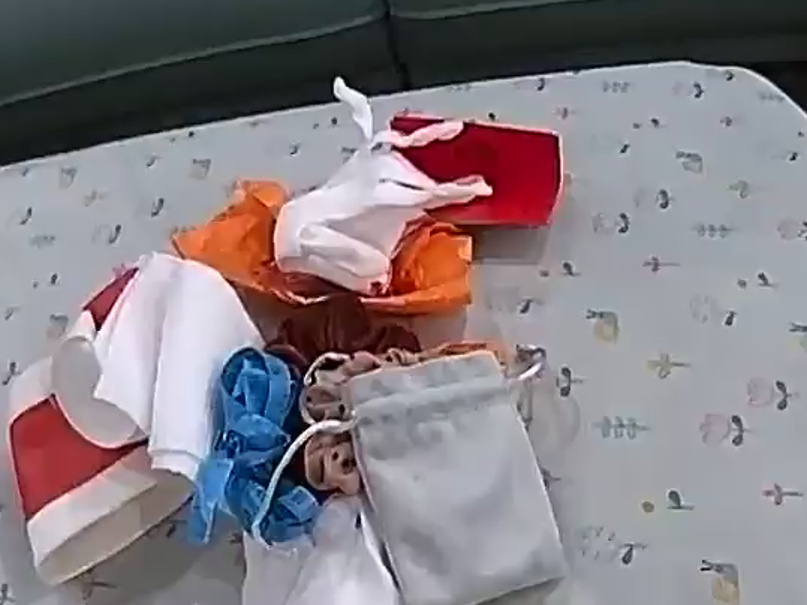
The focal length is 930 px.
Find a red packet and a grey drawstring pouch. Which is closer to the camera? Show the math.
Red packet: at (512, 159), depth ~ 46.6 cm
Grey drawstring pouch: at (445, 455), depth ~ 34.0 cm
Compare the depths: 34.0 < 46.6
Answer: grey drawstring pouch
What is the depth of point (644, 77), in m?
0.556
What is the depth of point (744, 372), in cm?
40.6
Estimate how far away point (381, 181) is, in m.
0.447
